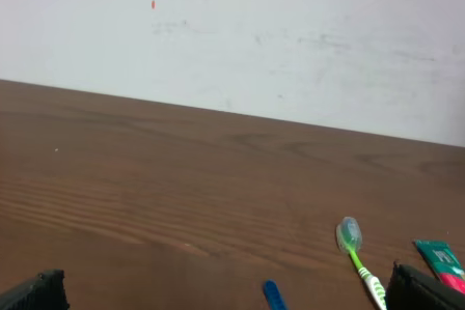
1. From the camera's view, which of right or left makes the statement 'the toothbrush at [348, 231] lies to the ___ of the toothpaste at [436, 252]' true?
Left
2. To put a marker next to the toothpaste at [436, 252] on the side nearest the toothbrush at [348, 231], should it go on the left or right of the toothpaste at [436, 252] in the photo?
Left
